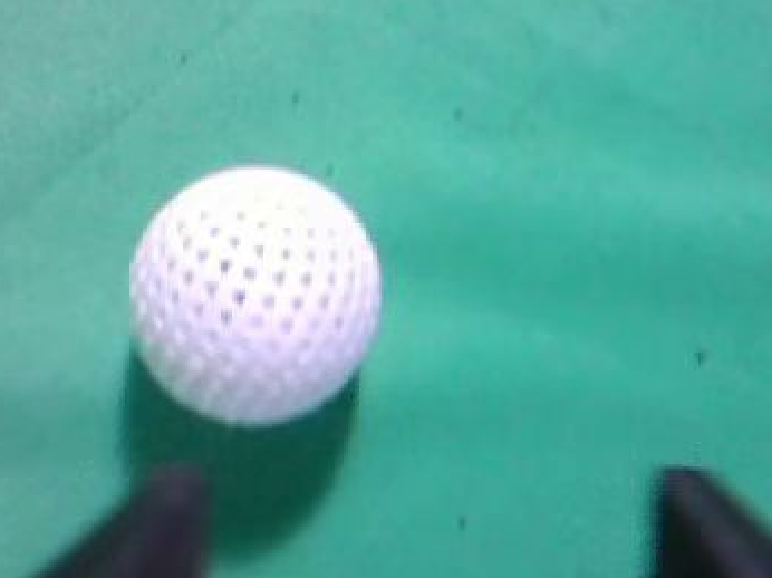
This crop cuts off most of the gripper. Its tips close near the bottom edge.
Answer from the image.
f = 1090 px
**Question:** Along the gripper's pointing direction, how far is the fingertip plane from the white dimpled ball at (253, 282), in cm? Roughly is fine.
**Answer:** Approx. 4 cm.

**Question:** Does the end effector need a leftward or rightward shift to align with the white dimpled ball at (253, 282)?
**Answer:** I'd say left.

